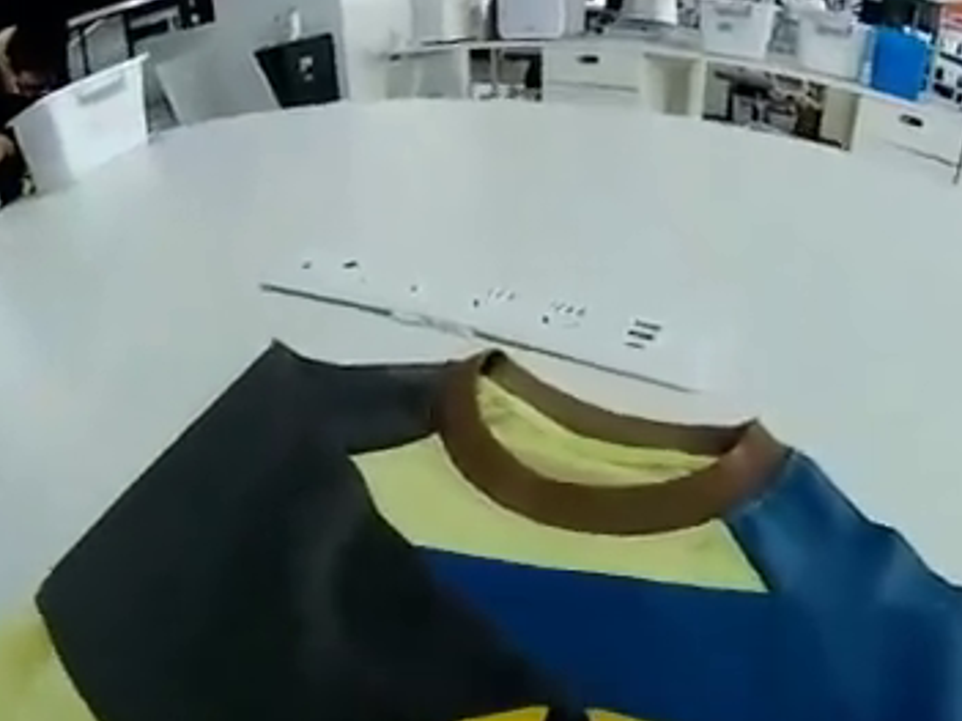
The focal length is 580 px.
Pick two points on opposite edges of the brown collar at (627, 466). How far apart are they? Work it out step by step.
Real span ~ 12.5 cm
Opposite edges: (439, 415), (740, 498)
Span in pixels = sqrt((740 - 439)**2 + (498 - 415)**2) = 312 px
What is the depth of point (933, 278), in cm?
36.4
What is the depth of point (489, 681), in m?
0.154
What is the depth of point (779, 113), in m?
3.554
